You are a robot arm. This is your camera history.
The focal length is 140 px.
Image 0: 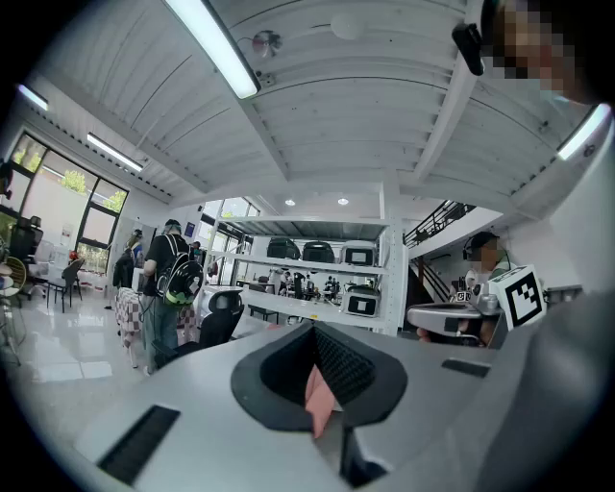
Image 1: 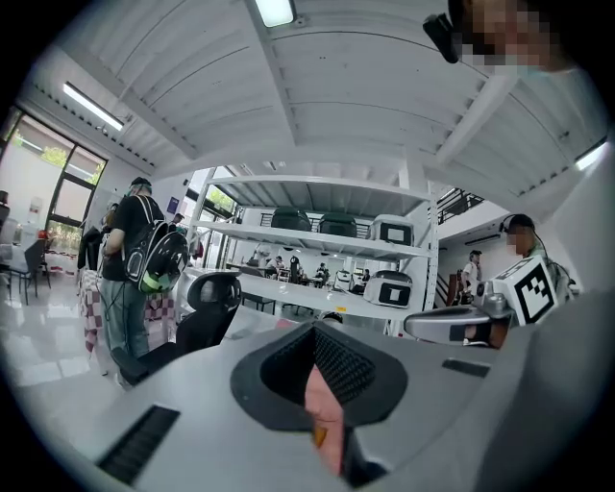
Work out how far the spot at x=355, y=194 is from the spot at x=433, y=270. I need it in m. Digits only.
0.80
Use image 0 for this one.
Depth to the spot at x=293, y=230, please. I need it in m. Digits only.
1.80
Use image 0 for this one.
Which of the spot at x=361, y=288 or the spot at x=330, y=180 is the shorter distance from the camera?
spot at x=361, y=288
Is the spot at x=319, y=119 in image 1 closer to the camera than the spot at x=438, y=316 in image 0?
No.
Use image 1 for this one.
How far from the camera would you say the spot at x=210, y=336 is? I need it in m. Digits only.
0.53
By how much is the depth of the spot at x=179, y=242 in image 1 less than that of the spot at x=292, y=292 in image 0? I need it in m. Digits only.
4.54
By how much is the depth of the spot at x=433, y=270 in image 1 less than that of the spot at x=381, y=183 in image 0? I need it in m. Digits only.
0.97
